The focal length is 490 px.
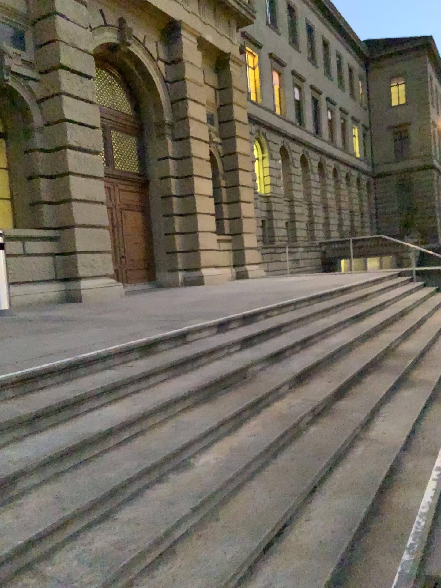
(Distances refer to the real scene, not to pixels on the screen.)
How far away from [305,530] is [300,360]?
2.01m

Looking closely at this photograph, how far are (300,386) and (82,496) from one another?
2.35 m

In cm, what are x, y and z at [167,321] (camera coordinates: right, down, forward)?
(-50, 33, 470)

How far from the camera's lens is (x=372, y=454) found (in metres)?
3.42

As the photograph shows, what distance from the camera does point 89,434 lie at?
2693 millimetres

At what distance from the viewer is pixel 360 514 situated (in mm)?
2717

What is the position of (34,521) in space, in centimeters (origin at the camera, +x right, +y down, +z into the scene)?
(-75, 95, 199)

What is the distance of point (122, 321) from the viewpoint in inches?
187

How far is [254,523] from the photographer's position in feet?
7.87

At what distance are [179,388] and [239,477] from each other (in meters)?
0.88

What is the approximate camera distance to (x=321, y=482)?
2984mm

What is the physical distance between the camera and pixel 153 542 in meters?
2.17

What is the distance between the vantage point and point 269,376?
405 centimetres

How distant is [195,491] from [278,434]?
1.02 metres

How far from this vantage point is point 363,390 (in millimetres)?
4520

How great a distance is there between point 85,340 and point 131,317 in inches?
36.8

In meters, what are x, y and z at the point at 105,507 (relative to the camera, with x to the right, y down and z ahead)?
(-0.53, 1.02, 2.27)

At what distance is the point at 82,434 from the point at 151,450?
0.39m
